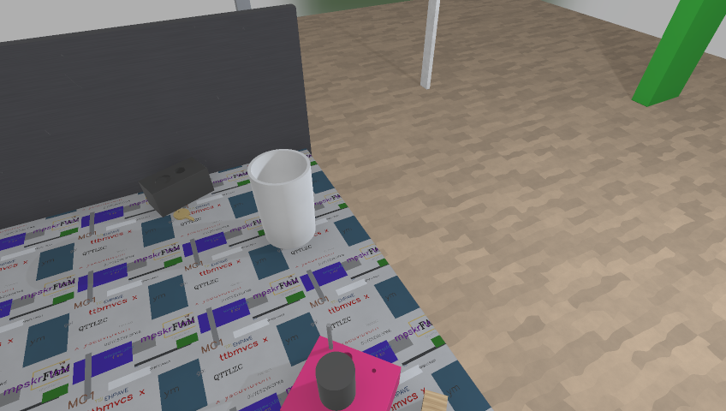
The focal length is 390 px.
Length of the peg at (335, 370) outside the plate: 4.9 cm
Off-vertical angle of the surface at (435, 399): 90°
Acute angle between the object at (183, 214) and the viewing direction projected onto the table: 59°
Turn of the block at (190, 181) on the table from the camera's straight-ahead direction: 43°
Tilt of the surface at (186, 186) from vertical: 0°
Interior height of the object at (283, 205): 13.1 cm
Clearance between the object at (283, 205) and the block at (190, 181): 15.0 cm
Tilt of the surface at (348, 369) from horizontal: 0°
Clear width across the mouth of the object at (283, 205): 8.2 cm
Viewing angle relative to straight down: 48°
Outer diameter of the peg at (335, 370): 4.0 cm
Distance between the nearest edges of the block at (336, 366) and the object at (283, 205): 18.7 cm
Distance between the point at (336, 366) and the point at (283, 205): 25.4 cm
